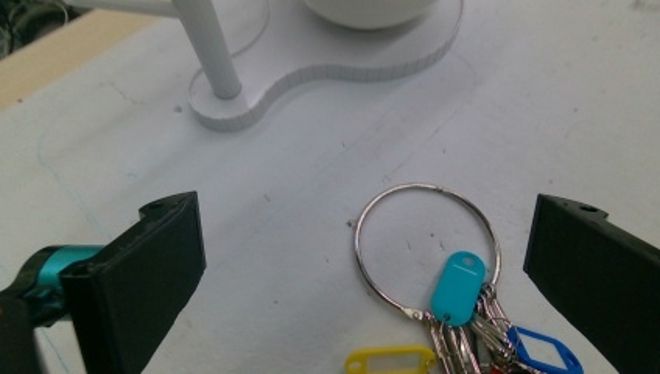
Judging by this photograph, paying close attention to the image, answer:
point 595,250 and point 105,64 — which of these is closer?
point 595,250

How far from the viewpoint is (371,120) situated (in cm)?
25.1

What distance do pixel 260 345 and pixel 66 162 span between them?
0.186 meters

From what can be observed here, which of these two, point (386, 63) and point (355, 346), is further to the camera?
point (386, 63)

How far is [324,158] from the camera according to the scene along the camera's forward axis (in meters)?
0.238

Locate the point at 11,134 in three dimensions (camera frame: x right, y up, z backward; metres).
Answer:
(-0.231, 0.038, -0.243)

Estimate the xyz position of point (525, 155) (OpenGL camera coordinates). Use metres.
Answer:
(0.139, 0.023, -0.240)

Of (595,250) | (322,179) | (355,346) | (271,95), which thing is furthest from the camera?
(271,95)

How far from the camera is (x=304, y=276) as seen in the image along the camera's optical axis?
0.671 feet

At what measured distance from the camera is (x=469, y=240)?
0.214m

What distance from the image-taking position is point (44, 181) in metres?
0.229

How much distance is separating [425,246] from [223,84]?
0.173 metres

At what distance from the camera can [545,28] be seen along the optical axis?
29.1 cm

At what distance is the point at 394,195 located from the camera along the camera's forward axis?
8.92 inches

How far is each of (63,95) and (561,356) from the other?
37.8cm

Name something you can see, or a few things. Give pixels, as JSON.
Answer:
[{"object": "ring", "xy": [424, 248]}]

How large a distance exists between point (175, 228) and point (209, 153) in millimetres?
175

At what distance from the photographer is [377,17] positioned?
23.2 centimetres
